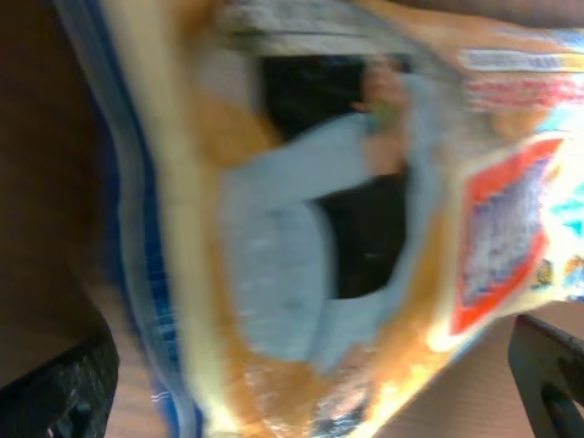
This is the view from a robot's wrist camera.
Seen from the wrist camera, the snack bag at (369, 144) is offset from the fingertips by 1.3 cm to the right.
The distance between the lens and the snack bag at (369, 144) is 7.2 cm.
On the wrist cam picture, the snack bag at (369, 144) is away from where the fingers aim, vertically, by 5.3 cm up.
